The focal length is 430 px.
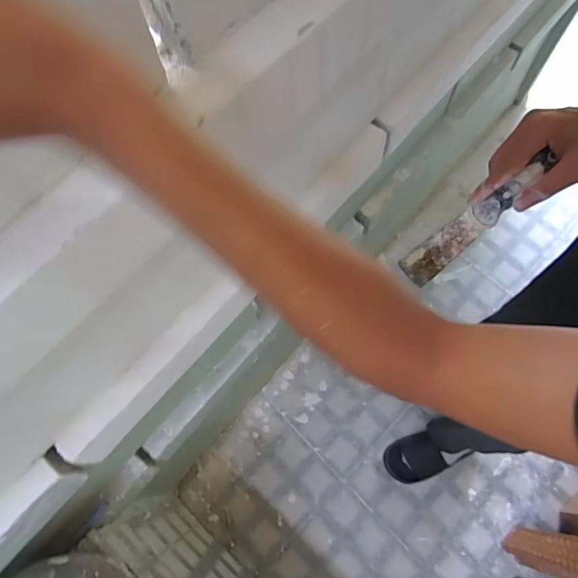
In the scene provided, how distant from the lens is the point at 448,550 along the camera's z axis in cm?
114.5

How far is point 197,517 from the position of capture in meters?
1.207

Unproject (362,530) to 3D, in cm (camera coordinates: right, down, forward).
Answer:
(19.8, 65.3, 116.8)

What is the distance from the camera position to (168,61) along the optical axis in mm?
319

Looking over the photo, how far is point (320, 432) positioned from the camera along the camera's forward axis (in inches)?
50.28

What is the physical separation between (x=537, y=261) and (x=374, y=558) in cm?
101.4

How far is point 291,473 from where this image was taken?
123.1 cm

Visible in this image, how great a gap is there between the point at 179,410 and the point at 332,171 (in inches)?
19.77

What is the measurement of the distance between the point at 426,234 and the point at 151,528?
1207mm

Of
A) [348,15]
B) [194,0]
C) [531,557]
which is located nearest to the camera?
[194,0]

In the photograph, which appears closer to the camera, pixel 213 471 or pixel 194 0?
pixel 194 0

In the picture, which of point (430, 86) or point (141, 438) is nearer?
point (430, 86)

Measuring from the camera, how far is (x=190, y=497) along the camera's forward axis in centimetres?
121.9

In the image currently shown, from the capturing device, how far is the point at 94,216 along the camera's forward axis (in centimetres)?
28.4

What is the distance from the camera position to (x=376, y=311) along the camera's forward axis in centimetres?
24.9

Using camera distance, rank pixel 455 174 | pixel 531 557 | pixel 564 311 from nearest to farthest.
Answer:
pixel 564 311 < pixel 531 557 < pixel 455 174

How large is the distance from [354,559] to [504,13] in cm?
126.2

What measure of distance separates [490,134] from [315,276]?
1.663 meters

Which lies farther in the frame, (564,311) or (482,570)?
(482,570)

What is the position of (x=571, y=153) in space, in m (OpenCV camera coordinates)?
(0.247, -0.119, 0.378)

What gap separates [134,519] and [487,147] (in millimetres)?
1629

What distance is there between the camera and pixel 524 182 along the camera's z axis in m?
0.416

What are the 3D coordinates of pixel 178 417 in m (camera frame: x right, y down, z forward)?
(-0.200, 0.233, 0.785)
